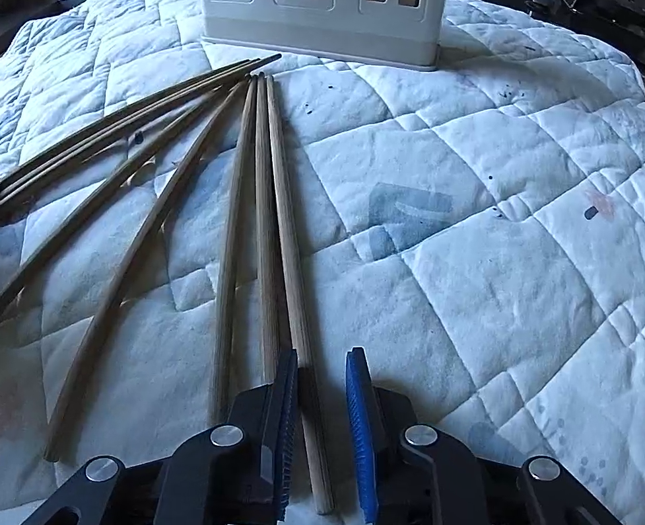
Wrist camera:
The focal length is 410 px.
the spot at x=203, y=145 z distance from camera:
19.8 centimeters
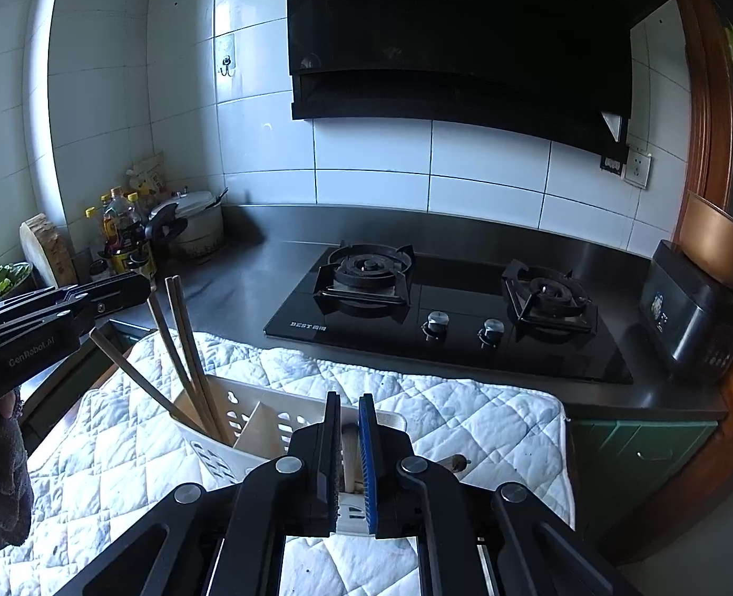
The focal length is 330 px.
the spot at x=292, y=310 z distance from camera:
65.5 centimeters
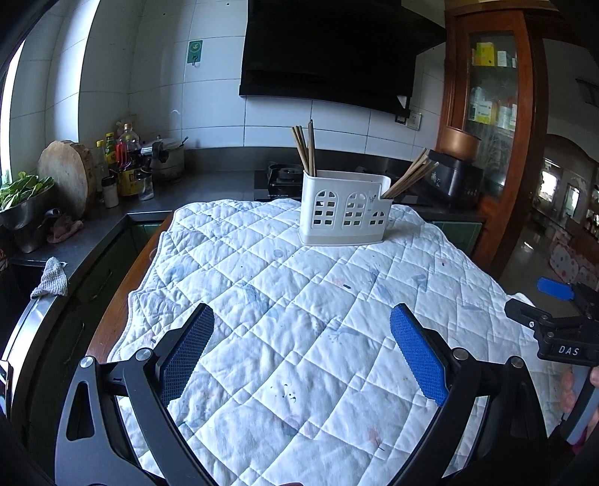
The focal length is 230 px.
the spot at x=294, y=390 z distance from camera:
20.7 centimeters
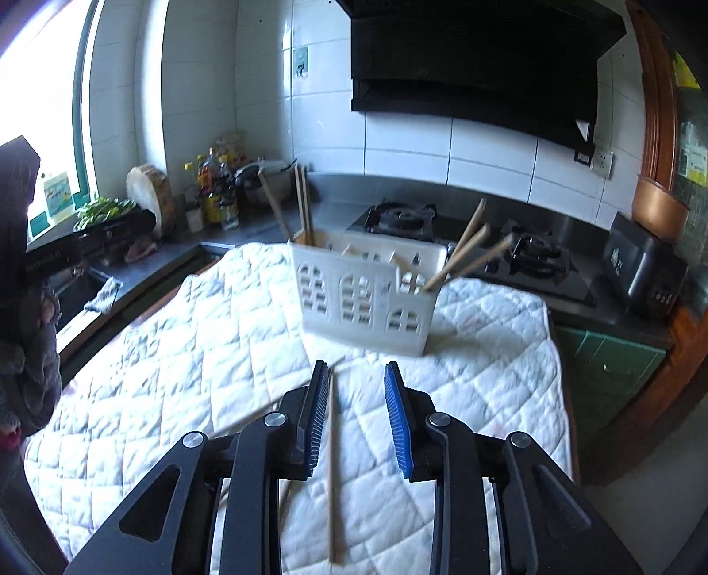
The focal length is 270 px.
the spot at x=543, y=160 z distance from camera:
71.4 centimeters
